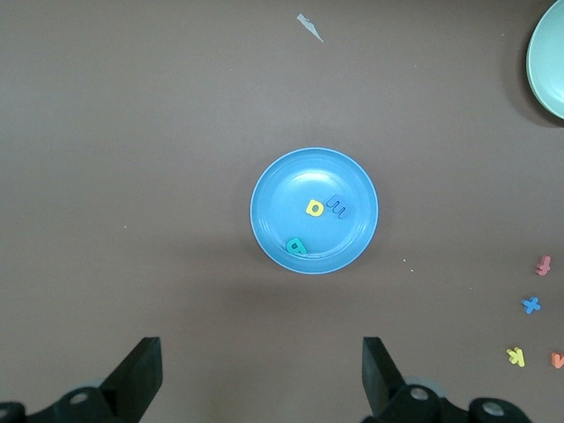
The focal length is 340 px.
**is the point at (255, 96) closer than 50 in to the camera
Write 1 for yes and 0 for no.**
1

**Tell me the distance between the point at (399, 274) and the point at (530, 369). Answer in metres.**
They're about 0.293 m apart.

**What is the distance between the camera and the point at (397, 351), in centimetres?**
That's 58.5 cm.

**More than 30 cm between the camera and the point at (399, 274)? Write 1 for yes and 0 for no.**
1

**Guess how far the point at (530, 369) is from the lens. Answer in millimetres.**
590 mm.

